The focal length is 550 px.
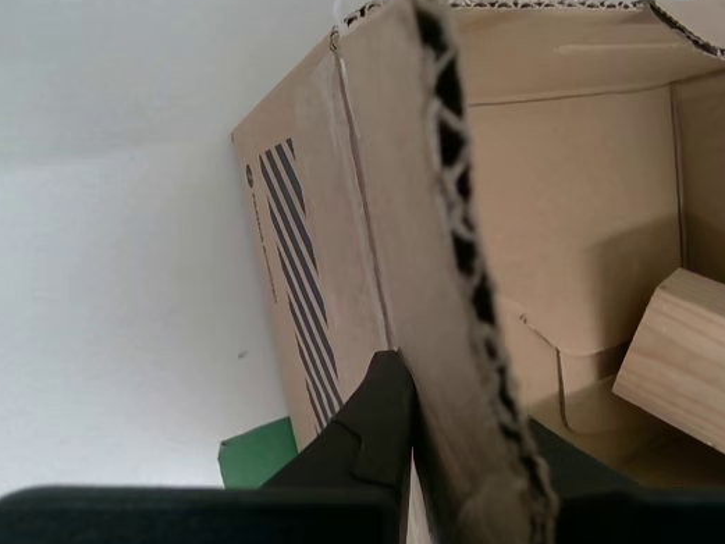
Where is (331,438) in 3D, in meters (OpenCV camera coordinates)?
(-0.004, 0.021, 0.067)

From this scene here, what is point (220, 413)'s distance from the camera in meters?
0.206

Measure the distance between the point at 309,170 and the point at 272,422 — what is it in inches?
4.78

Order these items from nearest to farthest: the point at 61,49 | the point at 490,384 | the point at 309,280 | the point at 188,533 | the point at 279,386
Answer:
the point at 188,533 < the point at 490,384 < the point at 309,280 < the point at 61,49 < the point at 279,386

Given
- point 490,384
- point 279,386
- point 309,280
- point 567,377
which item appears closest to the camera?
point 490,384

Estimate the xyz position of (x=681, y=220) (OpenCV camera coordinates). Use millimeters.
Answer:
(169, -27, 290)

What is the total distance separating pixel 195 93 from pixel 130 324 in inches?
3.36

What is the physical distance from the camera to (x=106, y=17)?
182 mm

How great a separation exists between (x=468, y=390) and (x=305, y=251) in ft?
0.276

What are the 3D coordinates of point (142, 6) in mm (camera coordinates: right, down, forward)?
(-75, -91, 186)

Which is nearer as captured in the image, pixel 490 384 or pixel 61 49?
pixel 490 384

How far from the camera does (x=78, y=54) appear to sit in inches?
7.05

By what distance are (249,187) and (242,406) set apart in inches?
3.34

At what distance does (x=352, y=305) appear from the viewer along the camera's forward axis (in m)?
0.120

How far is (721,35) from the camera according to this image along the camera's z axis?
5.17 inches

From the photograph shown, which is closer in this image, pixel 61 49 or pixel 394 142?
pixel 394 142

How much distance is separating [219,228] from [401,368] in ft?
0.416

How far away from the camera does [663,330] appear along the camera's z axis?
0.243 metres

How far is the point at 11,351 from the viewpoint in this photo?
0.176 m

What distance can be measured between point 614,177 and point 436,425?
230mm

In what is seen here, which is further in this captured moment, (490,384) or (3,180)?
(3,180)

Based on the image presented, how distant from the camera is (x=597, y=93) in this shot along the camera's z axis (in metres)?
0.263

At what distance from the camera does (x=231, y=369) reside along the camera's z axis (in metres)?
0.207
